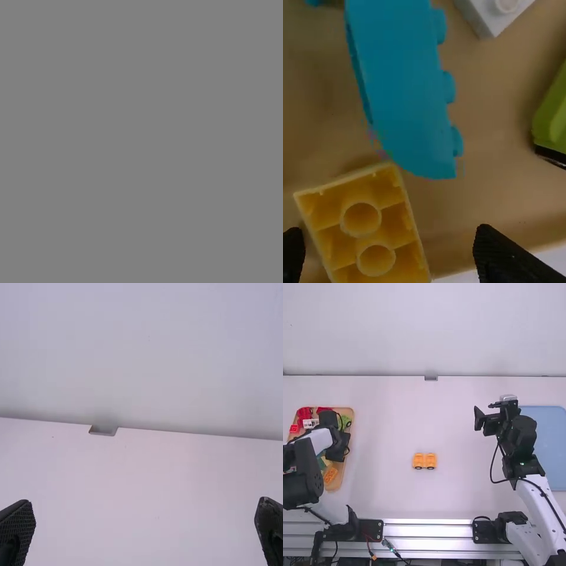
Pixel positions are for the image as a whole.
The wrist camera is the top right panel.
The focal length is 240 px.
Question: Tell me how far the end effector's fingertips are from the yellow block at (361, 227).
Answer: 19 mm.

